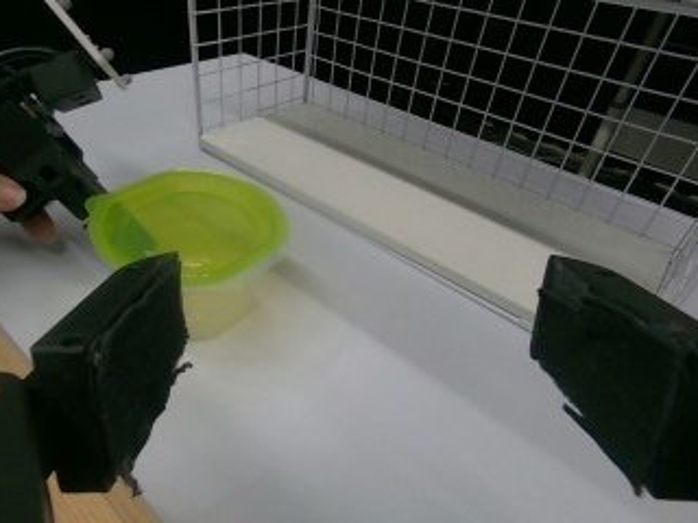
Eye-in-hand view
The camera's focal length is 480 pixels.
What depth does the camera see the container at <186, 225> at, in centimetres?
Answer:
29.5 cm
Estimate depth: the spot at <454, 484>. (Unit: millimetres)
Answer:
226 mm
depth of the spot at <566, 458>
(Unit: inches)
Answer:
9.7 in
